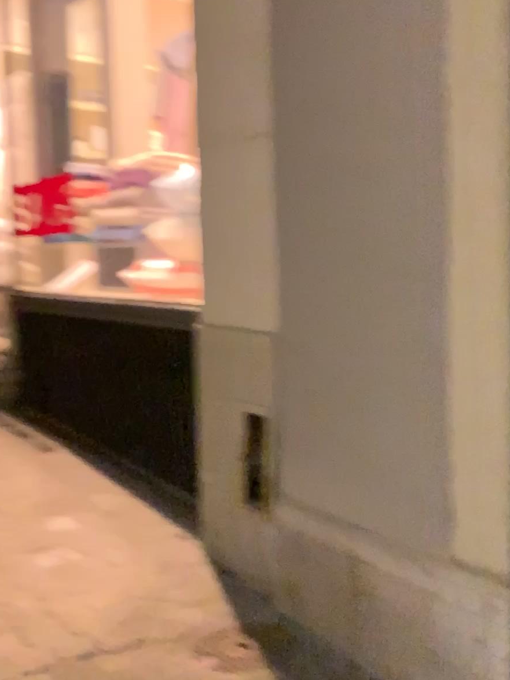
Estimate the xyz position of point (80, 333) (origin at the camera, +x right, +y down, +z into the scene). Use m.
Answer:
(-0.73, -0.03, 3.94)

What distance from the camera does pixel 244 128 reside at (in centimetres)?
248

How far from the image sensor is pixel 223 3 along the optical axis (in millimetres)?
2480

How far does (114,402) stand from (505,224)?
224 cm

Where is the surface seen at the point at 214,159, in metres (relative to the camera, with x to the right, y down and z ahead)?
(-0.11, -0.49, 2.54)

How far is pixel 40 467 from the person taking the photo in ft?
11.6

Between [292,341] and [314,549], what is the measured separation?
0.53 meters

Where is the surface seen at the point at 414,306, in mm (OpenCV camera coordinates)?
(349, -72, 2025)

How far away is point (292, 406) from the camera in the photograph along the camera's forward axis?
8.09 feet

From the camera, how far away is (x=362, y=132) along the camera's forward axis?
2.14 meters

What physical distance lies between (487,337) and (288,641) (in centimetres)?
97

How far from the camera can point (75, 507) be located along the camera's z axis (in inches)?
125

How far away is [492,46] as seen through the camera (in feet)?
5.85

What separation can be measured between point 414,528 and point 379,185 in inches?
30.5

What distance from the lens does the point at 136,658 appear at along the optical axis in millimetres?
2258

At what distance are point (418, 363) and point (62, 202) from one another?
2.55 m

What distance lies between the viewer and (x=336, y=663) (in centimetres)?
223
